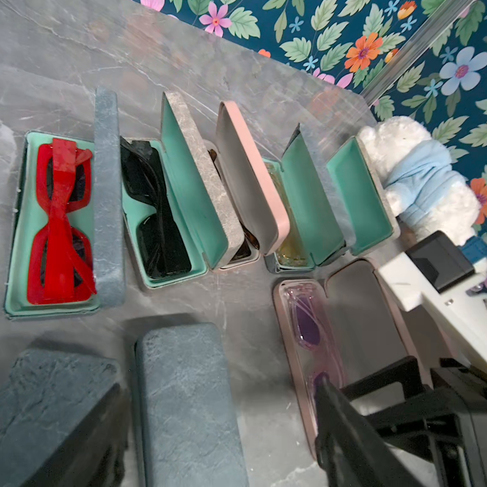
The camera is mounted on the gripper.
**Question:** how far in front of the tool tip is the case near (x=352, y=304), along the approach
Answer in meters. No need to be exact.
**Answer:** Still 0.18m.

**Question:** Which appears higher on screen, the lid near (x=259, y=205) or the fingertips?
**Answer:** The lid near (x=259, y=205) is higher in the photo.

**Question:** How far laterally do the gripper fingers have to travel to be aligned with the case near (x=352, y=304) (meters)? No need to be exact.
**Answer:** 0.13m right or so.

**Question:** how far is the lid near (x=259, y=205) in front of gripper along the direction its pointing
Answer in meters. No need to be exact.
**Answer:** 0.21m along the approach axis.

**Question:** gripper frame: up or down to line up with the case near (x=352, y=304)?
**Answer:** Shift down.

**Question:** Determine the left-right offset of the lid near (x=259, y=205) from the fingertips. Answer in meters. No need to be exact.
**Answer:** Looks like 0.03m right.

